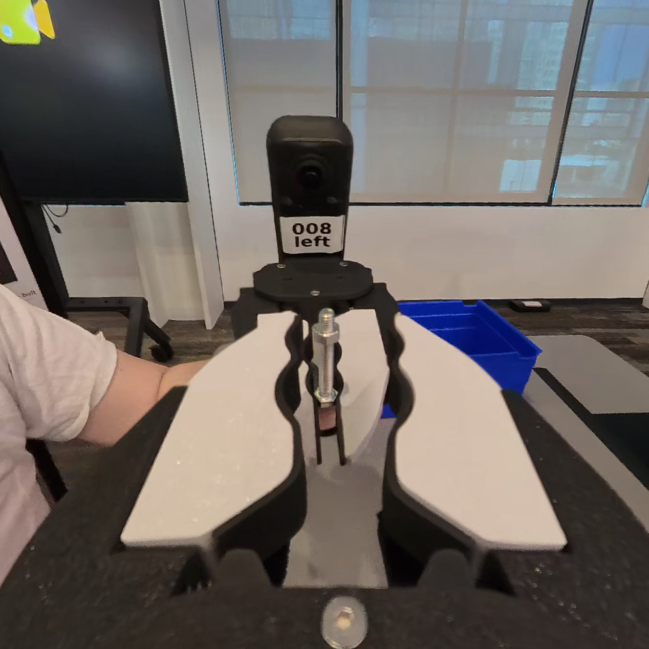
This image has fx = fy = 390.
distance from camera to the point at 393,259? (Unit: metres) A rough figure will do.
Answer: 3.0m
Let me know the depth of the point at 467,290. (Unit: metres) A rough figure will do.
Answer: 3.1m
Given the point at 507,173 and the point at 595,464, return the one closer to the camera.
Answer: The point at 595,464
